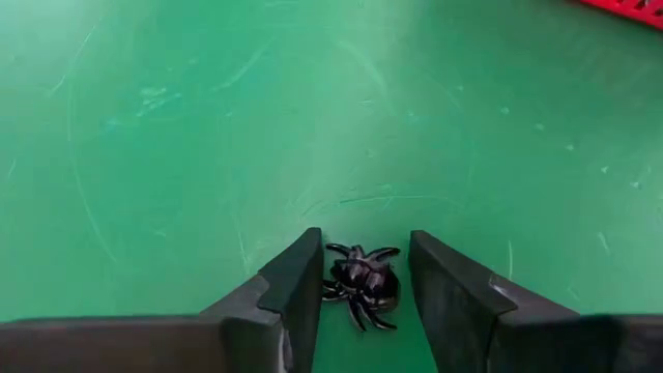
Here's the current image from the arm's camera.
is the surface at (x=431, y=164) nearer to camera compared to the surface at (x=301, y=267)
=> No
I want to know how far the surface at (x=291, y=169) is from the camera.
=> The z-distance from the camera to the surface at (x=291, y=169) is 115mm.
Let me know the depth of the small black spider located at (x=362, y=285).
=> The z-distance from the camera to the small black spider located at (x=362, y=285) is 105mm.
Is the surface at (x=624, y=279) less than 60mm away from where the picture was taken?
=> No
